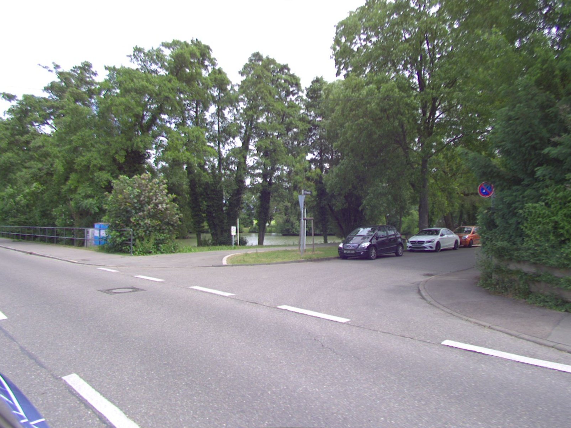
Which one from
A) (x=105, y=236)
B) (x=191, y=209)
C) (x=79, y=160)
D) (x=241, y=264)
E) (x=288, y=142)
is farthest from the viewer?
(x=288, y=142)

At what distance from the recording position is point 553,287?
6.45 meters

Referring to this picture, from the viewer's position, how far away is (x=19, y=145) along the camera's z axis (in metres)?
30.0

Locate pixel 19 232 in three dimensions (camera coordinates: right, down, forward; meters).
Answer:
(-26.36, 1.79, 35.78)

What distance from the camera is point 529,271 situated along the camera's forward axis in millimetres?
7130

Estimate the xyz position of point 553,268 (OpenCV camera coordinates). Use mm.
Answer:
(4935, 965, 6481)

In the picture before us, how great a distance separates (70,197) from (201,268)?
16123 mm

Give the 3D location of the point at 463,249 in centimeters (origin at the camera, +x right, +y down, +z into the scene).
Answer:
(1098, 216, 2184)

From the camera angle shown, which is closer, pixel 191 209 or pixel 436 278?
pixel 436 278

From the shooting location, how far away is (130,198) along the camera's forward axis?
1766cm

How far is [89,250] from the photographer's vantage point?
779 inches

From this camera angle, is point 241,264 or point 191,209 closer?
point 241,264

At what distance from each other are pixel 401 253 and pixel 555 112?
1103 centimetres

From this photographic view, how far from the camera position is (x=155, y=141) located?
24.2 meters

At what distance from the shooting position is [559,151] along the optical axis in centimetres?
657

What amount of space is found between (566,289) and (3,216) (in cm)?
4514

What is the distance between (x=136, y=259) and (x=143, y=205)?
413 cm

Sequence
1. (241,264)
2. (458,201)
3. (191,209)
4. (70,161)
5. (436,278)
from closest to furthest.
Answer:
(436,278) → (241,264) → (70,161) → (458,201) → (191,209)

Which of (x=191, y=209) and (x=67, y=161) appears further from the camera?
(x=191, y=209)

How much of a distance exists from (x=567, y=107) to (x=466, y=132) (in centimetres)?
1523

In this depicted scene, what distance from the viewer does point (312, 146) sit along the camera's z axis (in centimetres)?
3742

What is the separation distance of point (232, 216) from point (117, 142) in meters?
13.2

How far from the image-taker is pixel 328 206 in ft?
142
